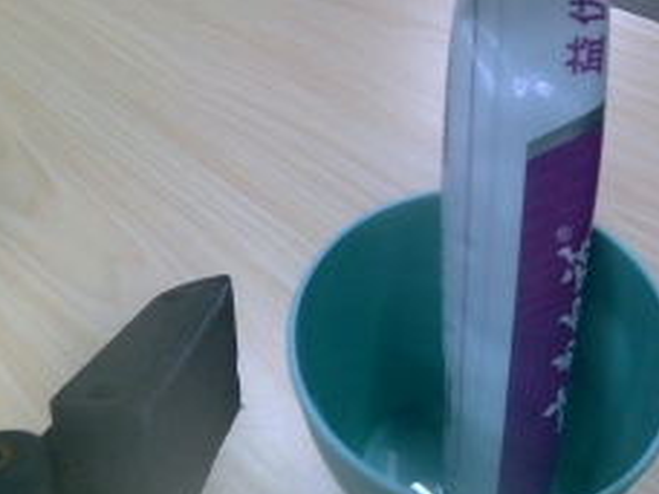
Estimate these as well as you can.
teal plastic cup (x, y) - (365,362)
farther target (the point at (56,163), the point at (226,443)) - the point at (56,163)
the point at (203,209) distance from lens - 321 millimetres
